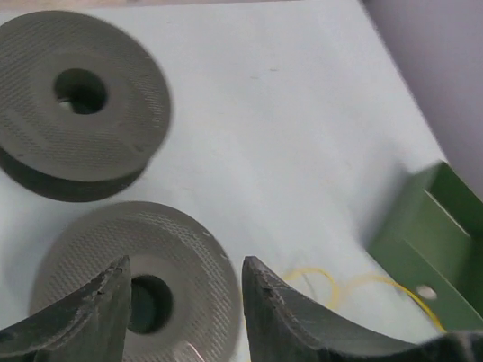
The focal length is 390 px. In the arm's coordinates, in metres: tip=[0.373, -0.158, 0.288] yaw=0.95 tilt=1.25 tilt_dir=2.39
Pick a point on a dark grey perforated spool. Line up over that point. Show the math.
Dark grey perforated spool: at (72, 93)
Going straight down, the gripper lands at: (90, 324)
Offset right in the image ≈ -0.045 m
Offset up in the image ≈ 0.232 m
Image right, in the arm's axes = (cos(yaw), sin(yaw)) = (cos(0.95), sin(0.95)) = (0.582, 0.813)
Image up, in the arm's axes = (-sin(yaw), cos(yaw)) = (-0.813, 0.582)
Move = offset right * image right + offset up * image up = -0.045 * (0.582, 0.813) + 0.232 * (-0.813, 0.582) = (-0.215, 0.098) m
New position = tip + move = (0.373, -0.158) + (-0.215, 0.098) = (0.158, -0.060) m
Distance to move = sqrt((-0.215)^2 + 0.098^2) = 0.236 m
Lined up before the move (within 0.02 m)? 0.236 >= 0.02, so no
